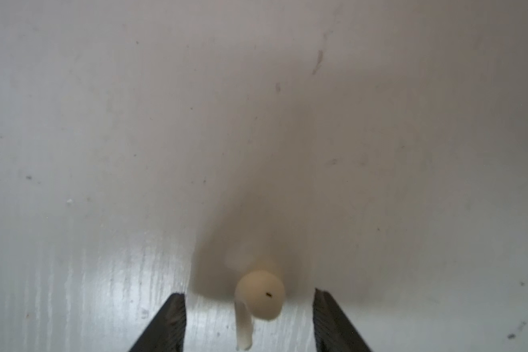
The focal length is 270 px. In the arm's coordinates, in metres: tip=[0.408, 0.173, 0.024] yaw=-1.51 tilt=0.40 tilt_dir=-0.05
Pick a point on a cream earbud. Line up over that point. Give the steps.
Cream earbud: at (259, 290)
Going straight down, the gripper lands at: (246, 298)
Offset right in the image ~ 0.004 m
Offset up in the image ~ 0.003 m
Image right, in the arm's axes = (cos(yaw), sin(yaw)) = (cos(-1.51), sin(-1.51)) = (0.061, -0.998)
Image up, in the arm's axes = (-sin(yaw), cos(yaw)) = (0.998, 0.061)
Move = offset right * image right + offset up * image up = 0.004 * (0.061, -0.998) + 0.003 * (0.998, 0.061) = (0.003, -0.004) m
New position = tip + move = (0.408, 0.173) + (0.003, -0.004) = (0.411, 0.169) m
Length of the move = sqrt(0.003**2 + (-0.004)**2) = 0.005 m
Lined up before the move (within 0.02 m)? 0.005 < 0.02, so yes
